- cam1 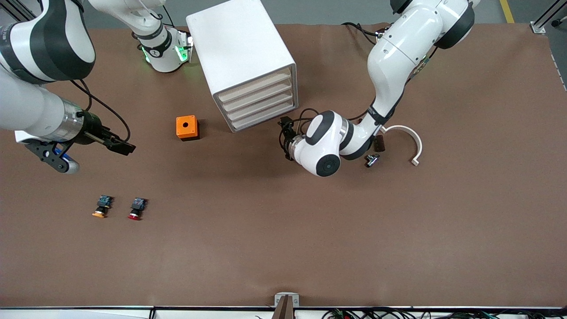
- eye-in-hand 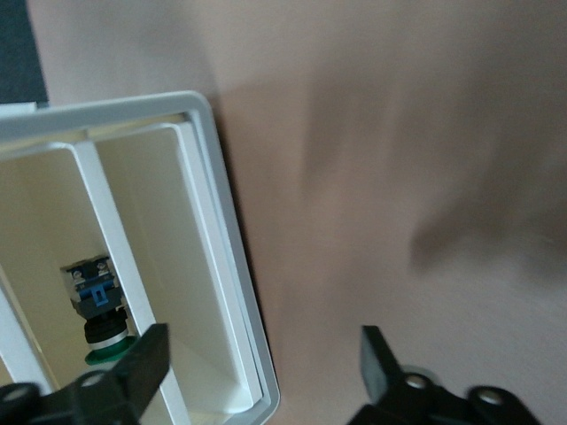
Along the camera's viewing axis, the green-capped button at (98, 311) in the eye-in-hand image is 9.6 in out.
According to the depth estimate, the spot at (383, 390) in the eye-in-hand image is 4.5 in from the camera.
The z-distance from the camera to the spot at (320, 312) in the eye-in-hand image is 9.4 in.
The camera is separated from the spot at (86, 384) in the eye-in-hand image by 4.1 in.
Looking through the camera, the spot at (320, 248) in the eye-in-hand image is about 8.7 in away.
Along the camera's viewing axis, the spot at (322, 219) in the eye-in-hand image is 8.3 in out.
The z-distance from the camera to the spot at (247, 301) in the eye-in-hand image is 11.1 in.
